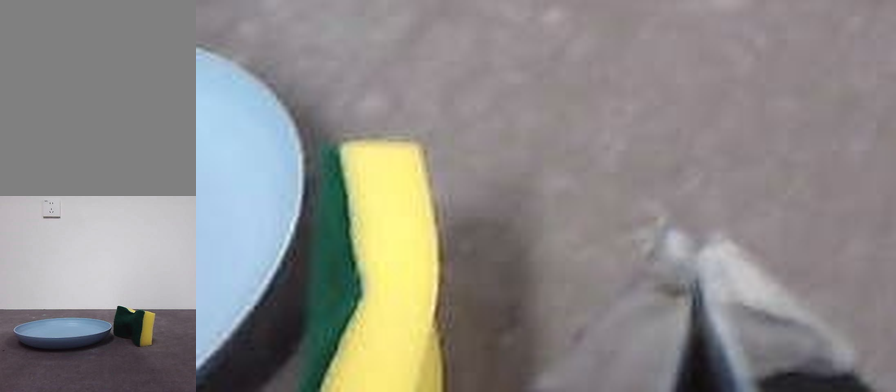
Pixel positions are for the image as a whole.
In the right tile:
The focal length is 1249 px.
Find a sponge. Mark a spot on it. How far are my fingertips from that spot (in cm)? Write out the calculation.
Where the fingertips would meet: pixel (697, 277), depth ≈ 13.4 cm
Sponge: pixel (374, 326), depth ≈ 33.4 cm
Forward = object depth − fingertip depth = 33.4 − 13.4 = 20.0 cm
Right of the fingertips ≈ -8.6 cm
Down from the fingertips ≈ 5.2 cm
Straight-line distance = √(forward² + right² + down²) = √(20.0² + (-8.6)² + 5.2²) = 22.4 cm
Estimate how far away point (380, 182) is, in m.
0.37
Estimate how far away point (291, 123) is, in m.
0.46
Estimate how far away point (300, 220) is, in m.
0.45
